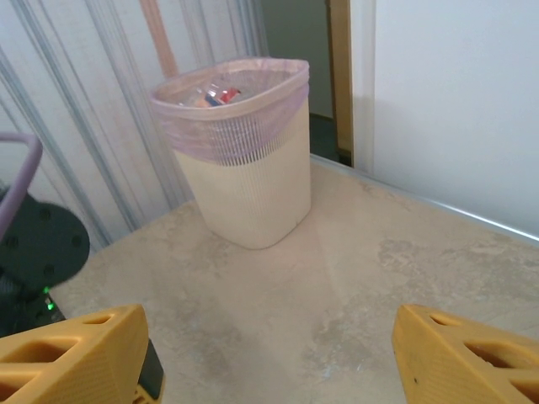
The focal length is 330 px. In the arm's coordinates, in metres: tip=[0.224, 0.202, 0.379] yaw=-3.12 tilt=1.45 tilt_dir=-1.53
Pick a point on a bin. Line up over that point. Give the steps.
Bin: pixel (242, 151)
Where the gripper would land: below the image
Gap right in the image ≈ -0.067 m
Gap up in the image ≈ 0.416 m
Image right, in the arm's axes = (cos(yaw), sin(yaw)) = (cos(-3.12), sin(-3.12)) = (-1.000, -0.022)
Image up, in the arm's axes = (-sin(yaw), cos(yaw)) = (0.022, -1.000)
Move = gap right · image right + gap up · image up = -0.067 · (-1.000, -0.022) + 0.416 · (0.022, -1.000) = (0.076, -0.415) m
New position = tip + move = (0.224, 0.202) + (0.076, -0.415) = (0.300, -0.213) m
Length of the move = √(0.076² + (-0.415)²) = 0.422 m
Lined up before the move (within 0.02 m)? 0.422 ≥ 0.02, so no
